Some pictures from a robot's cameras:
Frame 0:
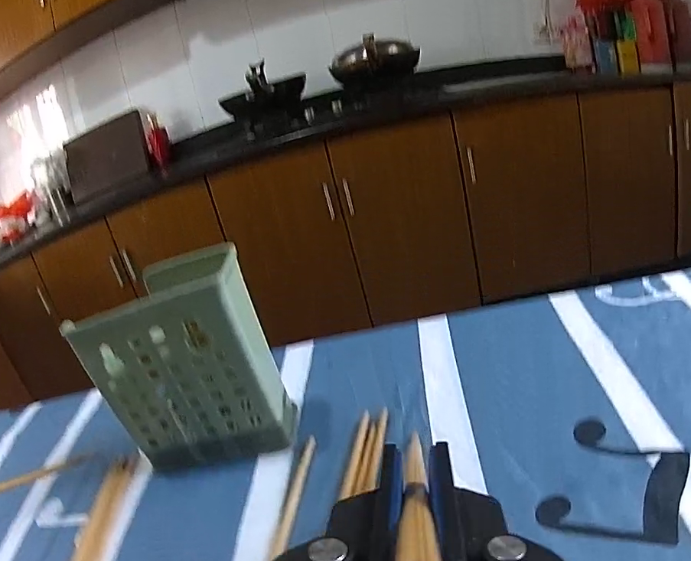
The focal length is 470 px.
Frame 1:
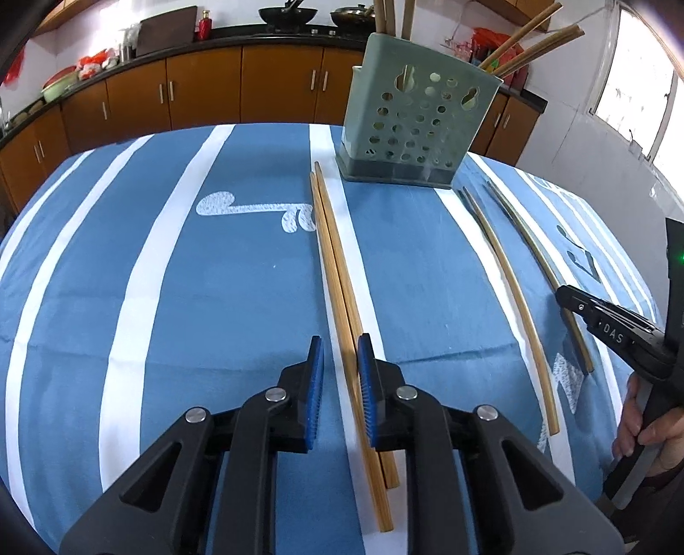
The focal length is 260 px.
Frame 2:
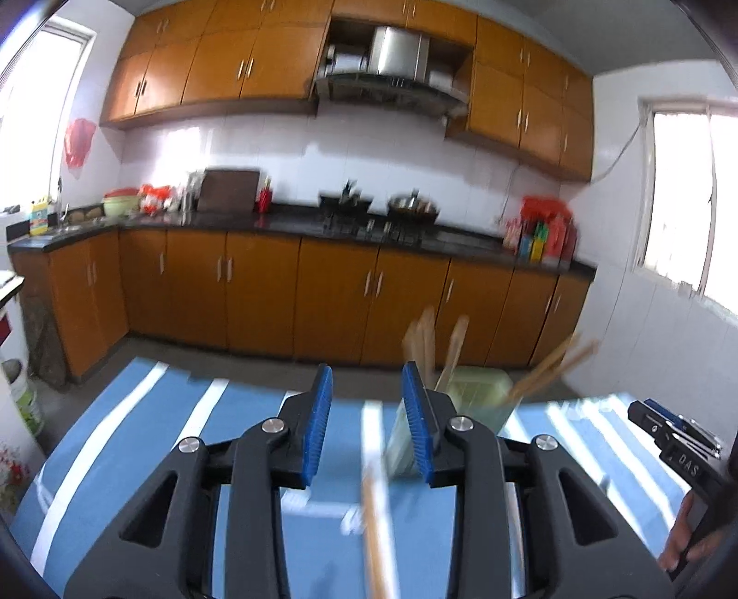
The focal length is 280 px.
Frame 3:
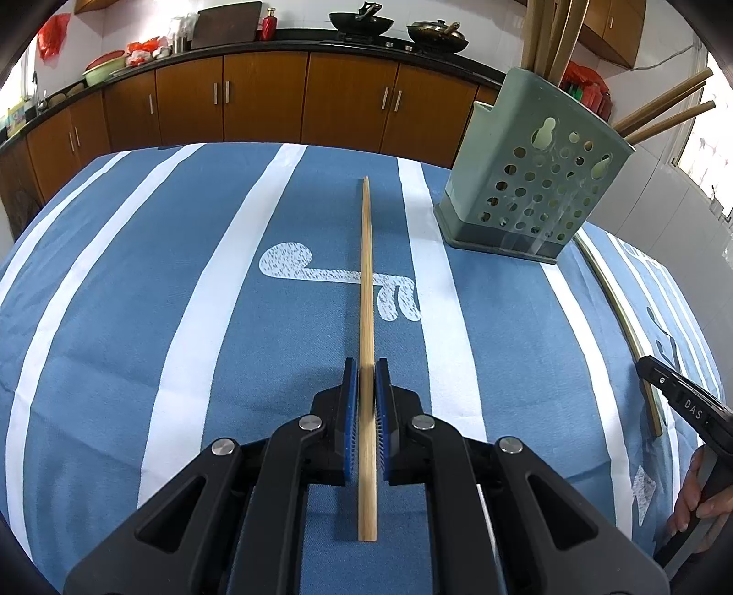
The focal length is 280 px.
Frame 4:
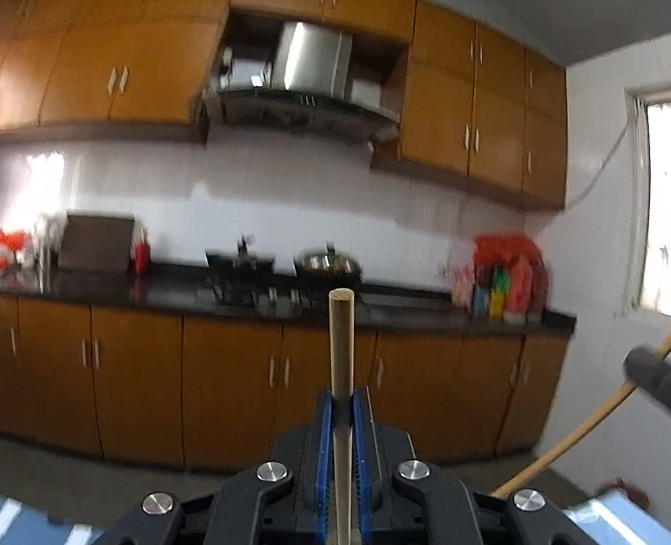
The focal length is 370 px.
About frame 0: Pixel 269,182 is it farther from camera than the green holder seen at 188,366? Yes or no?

Yes.

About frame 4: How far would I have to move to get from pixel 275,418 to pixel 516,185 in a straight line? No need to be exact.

It's about 6 feet.

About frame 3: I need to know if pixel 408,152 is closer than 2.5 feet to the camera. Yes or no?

No.

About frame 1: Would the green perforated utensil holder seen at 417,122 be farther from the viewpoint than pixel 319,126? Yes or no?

No.

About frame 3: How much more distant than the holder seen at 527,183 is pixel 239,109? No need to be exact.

My estimate is 3 feet.

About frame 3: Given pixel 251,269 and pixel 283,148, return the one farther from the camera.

Farther: pixel 283,148

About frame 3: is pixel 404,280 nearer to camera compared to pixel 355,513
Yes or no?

No.

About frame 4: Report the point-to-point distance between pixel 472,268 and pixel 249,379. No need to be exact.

Just about 5 feet.

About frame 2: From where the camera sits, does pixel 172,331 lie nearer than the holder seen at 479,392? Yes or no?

No.

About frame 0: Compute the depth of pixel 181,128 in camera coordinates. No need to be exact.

About 6 feet.

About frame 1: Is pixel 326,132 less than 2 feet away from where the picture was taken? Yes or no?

Yes.

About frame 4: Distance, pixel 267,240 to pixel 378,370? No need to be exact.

About 3 feet, straight-line.

